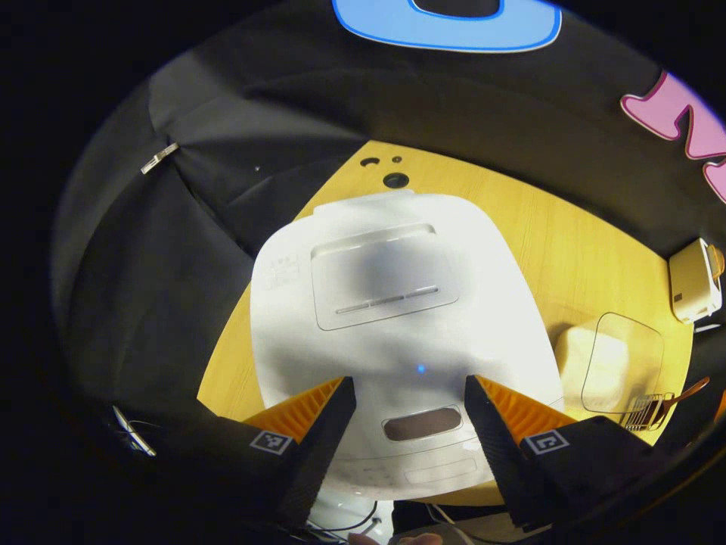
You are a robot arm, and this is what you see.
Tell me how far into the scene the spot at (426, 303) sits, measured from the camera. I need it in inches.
6.4
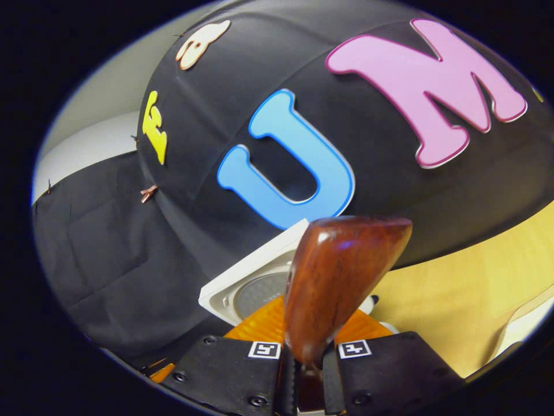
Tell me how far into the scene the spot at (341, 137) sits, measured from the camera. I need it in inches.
10.9
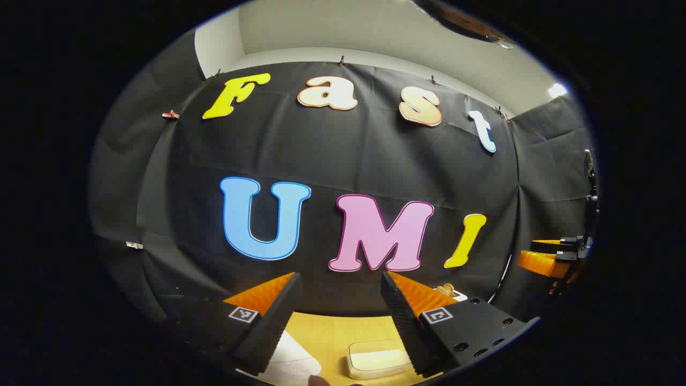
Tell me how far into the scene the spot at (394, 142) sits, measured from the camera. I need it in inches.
21.3
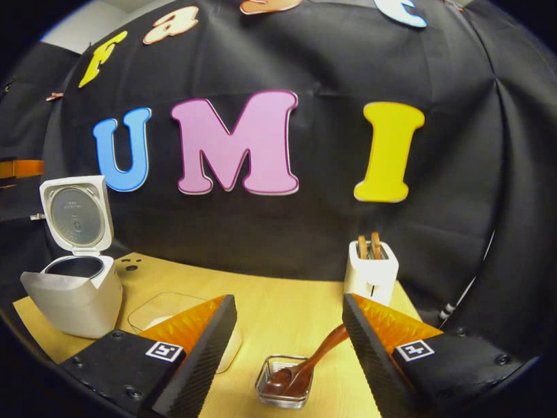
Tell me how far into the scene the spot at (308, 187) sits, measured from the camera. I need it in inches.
22.8
